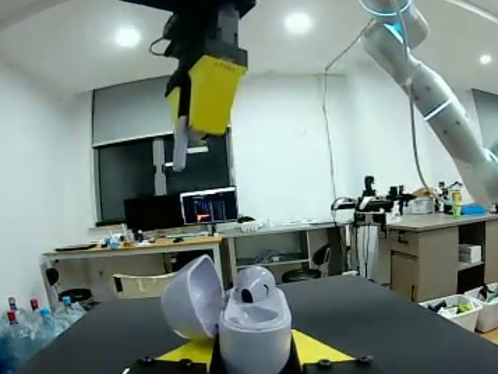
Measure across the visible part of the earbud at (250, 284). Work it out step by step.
True size ≈ 1.5 cm
Edge pixels: (236, 284), (275, 284)
Size in pixels = 275 − 236 = 39 px
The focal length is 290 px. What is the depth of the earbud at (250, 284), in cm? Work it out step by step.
Distance from the camera = focal length × true size ÷ size in pixels = 290 × 1.5 ÷ 39 = 11.2 cm
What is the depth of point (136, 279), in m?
1.447
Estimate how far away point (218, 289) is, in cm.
11.3
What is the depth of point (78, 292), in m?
2.080
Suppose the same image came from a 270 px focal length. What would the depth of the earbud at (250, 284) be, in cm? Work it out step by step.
Distance from the camera = focal length × true size ÷ size in pixels = 270 × 1.5 ÷ 39 = 10.4 cm
